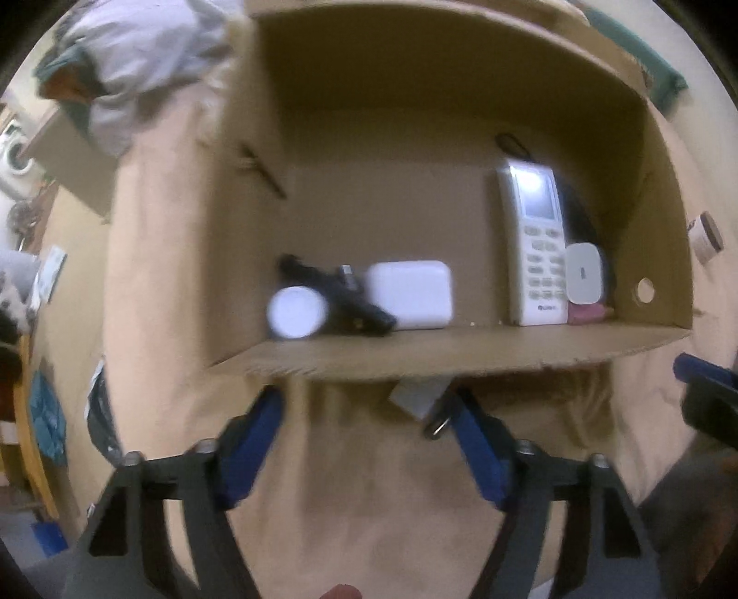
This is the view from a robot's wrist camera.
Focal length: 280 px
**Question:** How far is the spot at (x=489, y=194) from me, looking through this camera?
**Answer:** 17.8cm

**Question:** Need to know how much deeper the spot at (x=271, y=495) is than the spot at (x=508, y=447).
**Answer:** 7.6cm

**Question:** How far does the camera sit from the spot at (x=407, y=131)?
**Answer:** 17.9cm

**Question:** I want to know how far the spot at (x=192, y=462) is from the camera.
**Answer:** 6.0cm

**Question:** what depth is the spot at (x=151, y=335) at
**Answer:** 17.3cm

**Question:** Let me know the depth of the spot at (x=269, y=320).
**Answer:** 14.1cm

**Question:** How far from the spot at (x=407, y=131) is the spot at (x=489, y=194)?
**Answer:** 7.7cm

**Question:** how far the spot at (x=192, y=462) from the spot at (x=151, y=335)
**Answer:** 16.4cm

